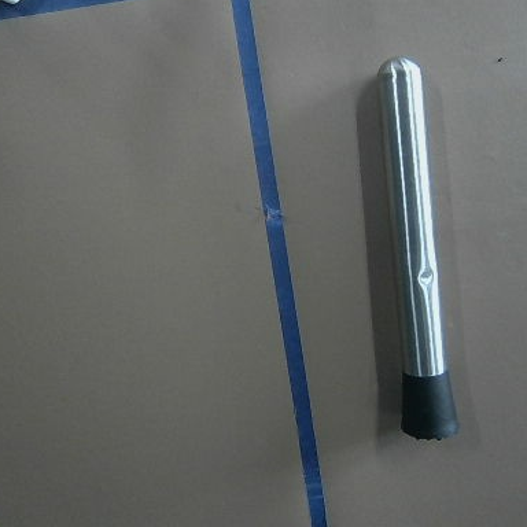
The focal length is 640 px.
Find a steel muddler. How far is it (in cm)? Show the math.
Position in the image: (417, 253)
Edges: (406, 59), (430, 439)
Size in pixels = √((430 - 406)² + (439 - 59)²) = 381 px
Physical size ≈ 20.6 cm
Depth = focal length · physical size / size in pixels = 640 · 20.6 / 381 = 34.6 cm
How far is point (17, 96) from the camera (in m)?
0.354
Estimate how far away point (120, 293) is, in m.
0.366
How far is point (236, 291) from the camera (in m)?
0.366
